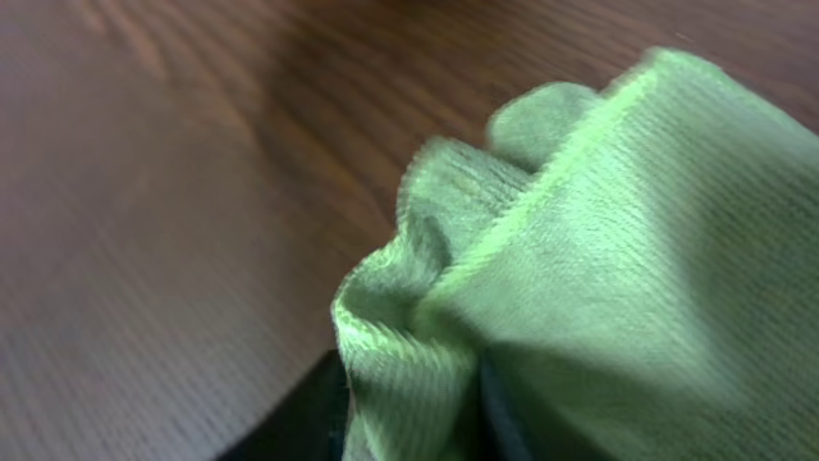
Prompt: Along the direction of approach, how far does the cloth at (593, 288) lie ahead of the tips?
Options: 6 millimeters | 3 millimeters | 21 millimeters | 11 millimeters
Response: 21 millimeters

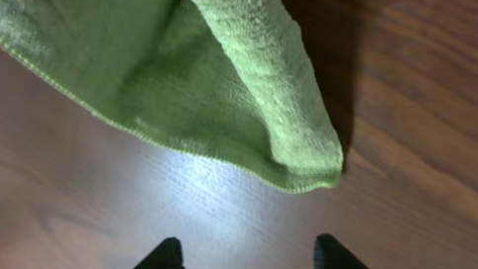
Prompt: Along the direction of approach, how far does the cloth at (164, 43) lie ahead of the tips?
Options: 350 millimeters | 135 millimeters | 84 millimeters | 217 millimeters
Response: 135 millimeters

